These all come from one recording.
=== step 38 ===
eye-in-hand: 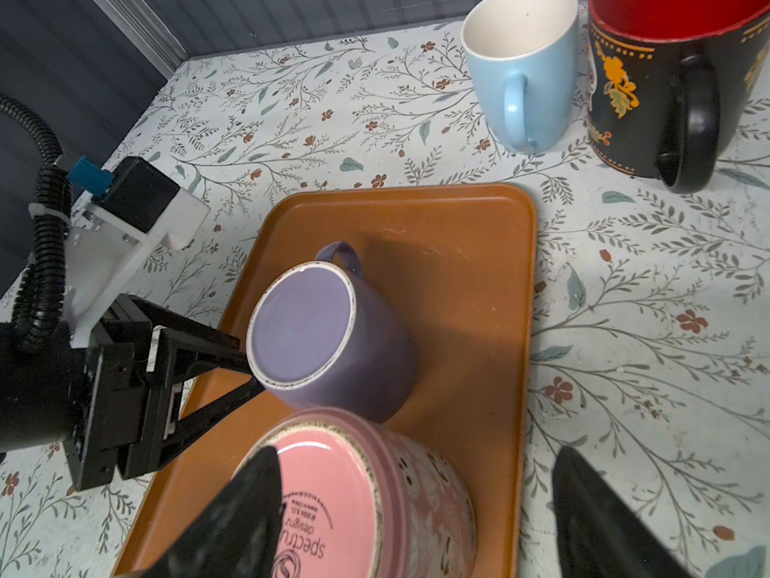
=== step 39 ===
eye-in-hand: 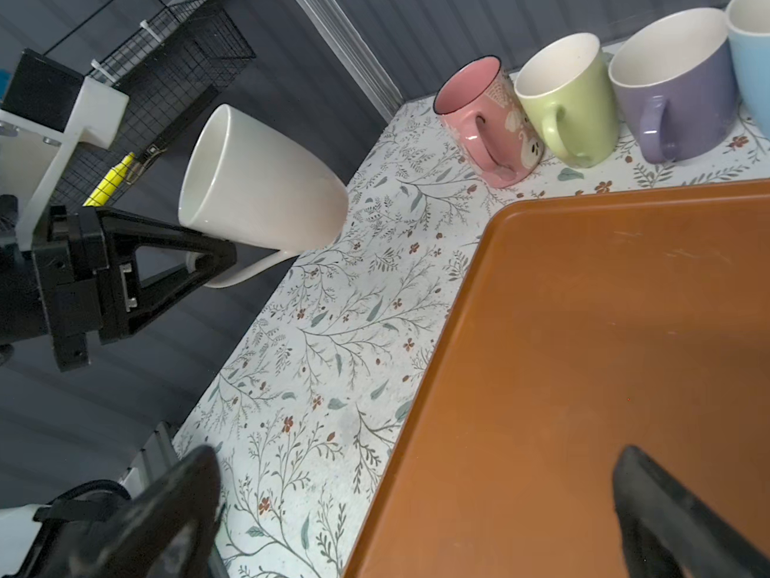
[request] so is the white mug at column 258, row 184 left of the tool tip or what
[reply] Yes.
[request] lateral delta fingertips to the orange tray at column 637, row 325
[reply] Right: 16.4 centimetres.
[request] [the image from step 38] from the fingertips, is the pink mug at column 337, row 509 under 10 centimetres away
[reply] Yes.
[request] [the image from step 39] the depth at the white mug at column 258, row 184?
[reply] ~25.7 centimetres.
